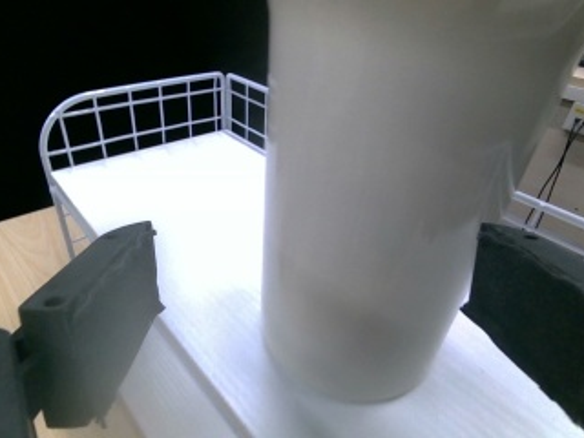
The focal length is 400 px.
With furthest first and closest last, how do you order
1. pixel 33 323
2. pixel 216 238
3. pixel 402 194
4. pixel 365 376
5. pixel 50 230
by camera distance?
pixel 50 230 > pixel 216 238 > pixel 365 376 > pixel 402 194 > pixel 33 323

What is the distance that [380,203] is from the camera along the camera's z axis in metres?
0.11

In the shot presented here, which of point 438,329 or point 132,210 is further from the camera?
point 132,210

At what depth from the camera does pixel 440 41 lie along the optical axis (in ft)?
0.28

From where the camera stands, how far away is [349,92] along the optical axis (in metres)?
0.10

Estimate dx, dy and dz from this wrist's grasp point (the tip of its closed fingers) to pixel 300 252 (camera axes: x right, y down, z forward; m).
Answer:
(-0.002, 0.002, 0.014)

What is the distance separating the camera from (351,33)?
8.9 cm

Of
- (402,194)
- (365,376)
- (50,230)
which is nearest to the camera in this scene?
(402,194)

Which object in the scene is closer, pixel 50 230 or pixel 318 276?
pixel 318 276

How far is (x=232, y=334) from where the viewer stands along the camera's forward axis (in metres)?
0.17

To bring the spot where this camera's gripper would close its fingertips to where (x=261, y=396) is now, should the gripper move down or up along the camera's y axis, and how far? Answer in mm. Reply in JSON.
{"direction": "down", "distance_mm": 59}

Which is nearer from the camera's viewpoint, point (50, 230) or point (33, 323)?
point (33, 323)

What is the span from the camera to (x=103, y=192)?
0.849 ft

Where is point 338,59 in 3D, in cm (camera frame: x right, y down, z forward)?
(1.1, -3.7, 9.3)

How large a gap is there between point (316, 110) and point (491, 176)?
49 mm

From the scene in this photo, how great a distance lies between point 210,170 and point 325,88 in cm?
21.1

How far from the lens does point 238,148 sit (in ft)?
1.10

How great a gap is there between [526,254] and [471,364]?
110mm

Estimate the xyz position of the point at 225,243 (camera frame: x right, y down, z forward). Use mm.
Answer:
(-38, 14, 226)

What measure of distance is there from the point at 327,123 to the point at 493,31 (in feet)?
0.13

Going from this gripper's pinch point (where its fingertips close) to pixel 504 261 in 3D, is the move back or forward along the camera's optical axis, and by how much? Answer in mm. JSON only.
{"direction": "back", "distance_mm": 26}

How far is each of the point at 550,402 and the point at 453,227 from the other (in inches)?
4.65

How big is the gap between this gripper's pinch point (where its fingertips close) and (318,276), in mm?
17

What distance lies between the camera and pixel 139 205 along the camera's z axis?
25.0cm

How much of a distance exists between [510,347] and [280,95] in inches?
3.34

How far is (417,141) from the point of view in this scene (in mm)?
96

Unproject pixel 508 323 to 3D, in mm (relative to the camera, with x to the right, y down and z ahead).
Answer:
(47, 23, 87)
